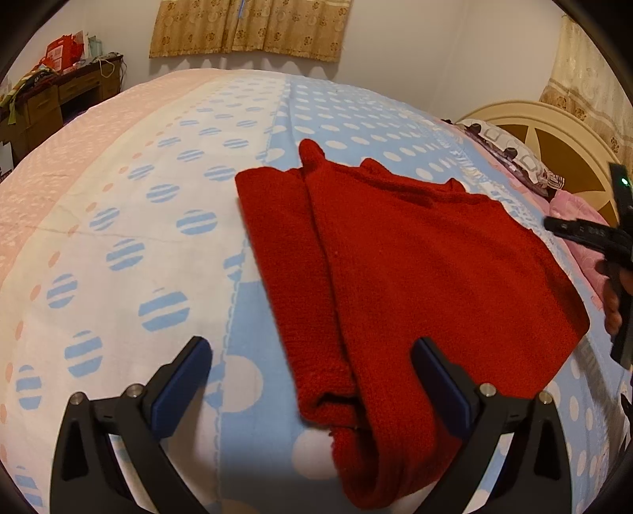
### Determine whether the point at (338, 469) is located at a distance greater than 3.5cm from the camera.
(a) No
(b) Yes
b

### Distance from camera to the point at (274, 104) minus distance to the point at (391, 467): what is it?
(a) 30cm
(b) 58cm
a

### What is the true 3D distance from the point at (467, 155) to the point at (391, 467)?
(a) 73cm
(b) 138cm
a

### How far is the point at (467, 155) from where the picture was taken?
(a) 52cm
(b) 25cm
a

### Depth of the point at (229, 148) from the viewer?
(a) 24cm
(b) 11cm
a

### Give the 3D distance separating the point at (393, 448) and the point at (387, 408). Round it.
2cm

